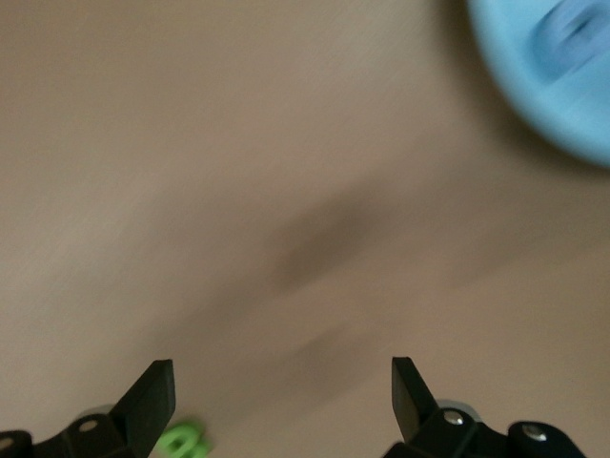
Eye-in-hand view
[INFO] claw tip to the blue plate at pixel (x=562, y=95) distance: 18 cm
